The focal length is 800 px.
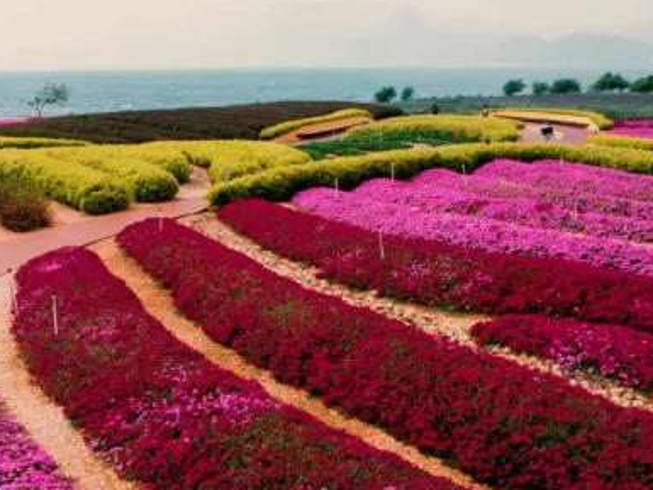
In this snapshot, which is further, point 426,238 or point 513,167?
point 513,167

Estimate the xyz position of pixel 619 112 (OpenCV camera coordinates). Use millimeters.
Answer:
(22372, -10096, 59364)

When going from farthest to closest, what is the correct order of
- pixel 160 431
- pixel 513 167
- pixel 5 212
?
pixel 513 167, pixel 5 212, pixel 160 431

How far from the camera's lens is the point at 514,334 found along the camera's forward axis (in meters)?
13.8

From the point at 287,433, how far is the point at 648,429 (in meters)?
4.60

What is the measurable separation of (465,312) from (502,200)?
844 cm

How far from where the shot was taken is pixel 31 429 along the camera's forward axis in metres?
11.9

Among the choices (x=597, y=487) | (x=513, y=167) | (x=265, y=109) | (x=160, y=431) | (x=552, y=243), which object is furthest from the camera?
(x=265, y=109)

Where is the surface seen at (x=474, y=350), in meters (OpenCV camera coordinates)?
(2.49, 1.77, 13.21)

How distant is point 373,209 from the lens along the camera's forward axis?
2377 cm

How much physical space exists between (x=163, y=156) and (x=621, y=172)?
59.1ft

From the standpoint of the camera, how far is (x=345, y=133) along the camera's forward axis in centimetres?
5179

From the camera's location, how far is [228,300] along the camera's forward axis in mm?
15844

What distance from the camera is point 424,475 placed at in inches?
367

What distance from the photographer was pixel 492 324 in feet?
47.0

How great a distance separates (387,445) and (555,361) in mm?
3571

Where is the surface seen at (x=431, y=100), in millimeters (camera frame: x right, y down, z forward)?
(10049, -13649, 75450)

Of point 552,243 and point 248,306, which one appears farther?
point 552,243

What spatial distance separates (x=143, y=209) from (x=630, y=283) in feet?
57.2

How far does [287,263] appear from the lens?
20114 mm

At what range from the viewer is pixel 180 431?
35.3ft

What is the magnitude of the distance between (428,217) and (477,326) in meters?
7.99

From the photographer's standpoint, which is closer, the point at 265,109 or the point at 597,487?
the point at 597,487
